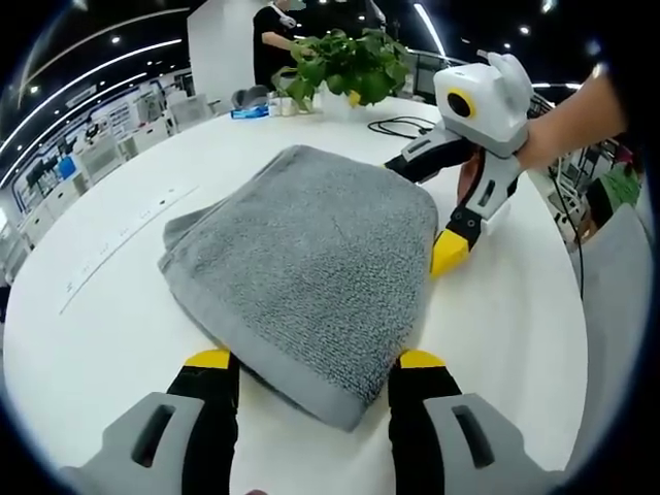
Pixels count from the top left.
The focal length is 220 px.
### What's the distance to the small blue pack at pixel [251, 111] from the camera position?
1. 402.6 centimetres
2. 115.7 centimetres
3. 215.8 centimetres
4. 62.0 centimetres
4.

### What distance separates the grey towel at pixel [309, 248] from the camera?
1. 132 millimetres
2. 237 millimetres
1.

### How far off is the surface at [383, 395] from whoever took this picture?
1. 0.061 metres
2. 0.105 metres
2.

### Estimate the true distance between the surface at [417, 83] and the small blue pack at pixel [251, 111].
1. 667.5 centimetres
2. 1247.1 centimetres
1.

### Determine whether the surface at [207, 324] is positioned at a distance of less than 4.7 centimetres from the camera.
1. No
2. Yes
1.

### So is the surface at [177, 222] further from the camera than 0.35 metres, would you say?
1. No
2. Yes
1.

